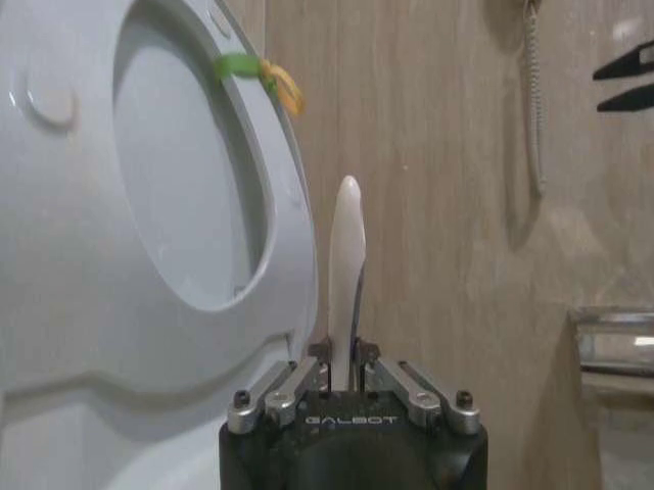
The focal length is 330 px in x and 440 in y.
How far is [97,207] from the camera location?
0.892 feet

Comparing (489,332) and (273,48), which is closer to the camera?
(489,332)

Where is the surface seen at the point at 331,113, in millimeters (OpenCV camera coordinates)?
(5, -274, 909)

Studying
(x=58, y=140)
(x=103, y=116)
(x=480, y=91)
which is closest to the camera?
(x=58, y=140)

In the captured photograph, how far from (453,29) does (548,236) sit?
1.303 ft

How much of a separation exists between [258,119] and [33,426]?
0.36m

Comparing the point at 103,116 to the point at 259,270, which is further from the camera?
the point at 259,270

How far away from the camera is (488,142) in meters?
0.69

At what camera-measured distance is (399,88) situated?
80.8cm

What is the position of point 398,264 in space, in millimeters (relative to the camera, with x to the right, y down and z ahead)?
(160, 30, 782)

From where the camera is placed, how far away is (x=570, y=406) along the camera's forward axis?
0.59 meters

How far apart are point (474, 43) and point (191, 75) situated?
58.6 centimetres

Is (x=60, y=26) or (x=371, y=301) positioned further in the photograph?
(x=371, y=301)

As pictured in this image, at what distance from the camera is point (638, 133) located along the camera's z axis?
1.858 feet

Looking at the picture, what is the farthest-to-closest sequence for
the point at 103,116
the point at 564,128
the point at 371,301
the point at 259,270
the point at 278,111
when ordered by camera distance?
the point at 371,301 → the point at 564,128 → the point at 278,111 → the point at 259,270 → the point at 103,116

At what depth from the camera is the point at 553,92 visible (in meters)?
0.64

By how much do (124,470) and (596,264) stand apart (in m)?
0.73

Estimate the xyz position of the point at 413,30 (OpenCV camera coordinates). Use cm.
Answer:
(20.0, -39.2, 79.7)

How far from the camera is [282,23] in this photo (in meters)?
1.02

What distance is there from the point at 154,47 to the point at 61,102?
209 millimetres

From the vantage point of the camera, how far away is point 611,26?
1.955 feet

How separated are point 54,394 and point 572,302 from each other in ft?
2.43

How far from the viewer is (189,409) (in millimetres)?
394
